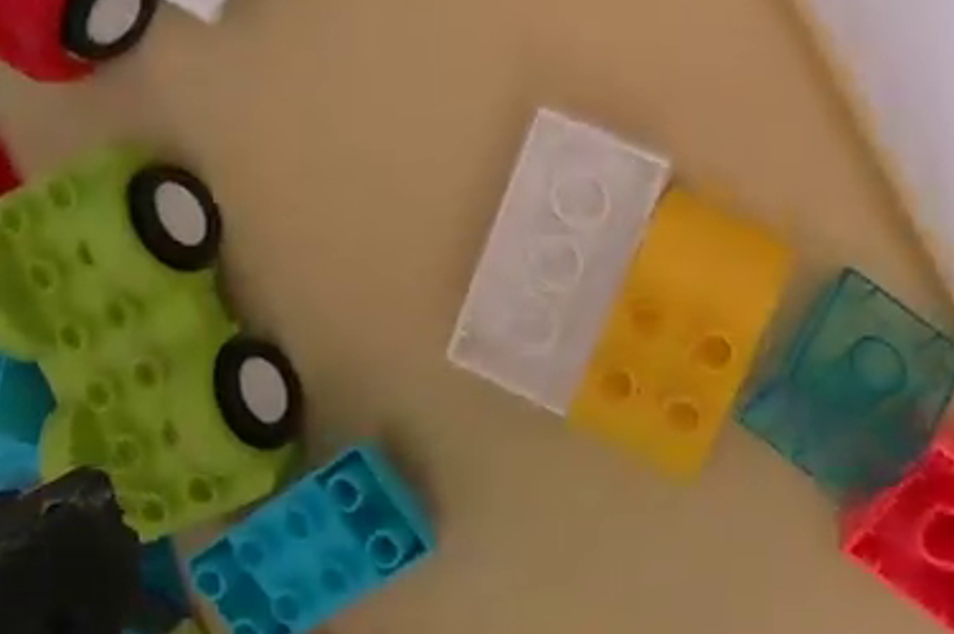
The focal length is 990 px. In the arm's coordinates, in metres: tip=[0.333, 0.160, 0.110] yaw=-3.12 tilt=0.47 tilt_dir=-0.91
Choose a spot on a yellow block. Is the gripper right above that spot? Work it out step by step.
Yellow block: pixel (686, 328)
Going straight down, the gripper lands at: (770, 290)
Gap right in the image ~ -0.017 m
Gap up in the image ~ -0.009 m
Image right, in the arm's axes = (cos(yaw), sin(yaw)) = (cos(-3.12), sin(-3.12)) = (-1.000, -0.022)
Image up, in the arm's axes = (-sin(yaw), cos(yaw)) = (0.022, -1.000)
Move = gap right * image right + gap up * image up = -0.017 * (-1.000, -0.022) + (-0.009) * (0.022, -1.000) = (0.017, 0.009) m
New position = tip + move = (0.333, 0.160) + (0.017, 0.009) = (0.350, 0.169) m
Length of the move = sqrt(0.017**2 + 0.009**2) = 0.019 m
Lined up (within 0.02 m)? 0.019 < 0.02, so yes
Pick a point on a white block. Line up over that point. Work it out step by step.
White block: pixel (559, 257)
Going straight down, the gripper lands at: (770, 290)
Gap right in the image ~ -0.048 m
Gap up in the image ~ 0.004 m
Image right, in the arm's axes = (cos(yaw), sin(yaw)) = (cos(-3.12), sin(-3.12)) = (-1.000, -0.022)
Image up, in the arm's axes = (-sin(yaw), cos(yaw)) = (0.022, -1.000)
Move = gap right * image right + gap up * image up = -0.048 * (-1.000, -0.022) + 0.004 * (0.022, -1.000) = (0.048, -0.003) m
New position = tip + move = (0.333, 0.160) + (0.048, -0.003) = (0.381, 0.157) m
Length of the move = sqrt(0.048**2 + (-0.003)**2) = 0.048 m
Lined up before moving (within 0.02 m)? 0.048 >= 0.02, so no
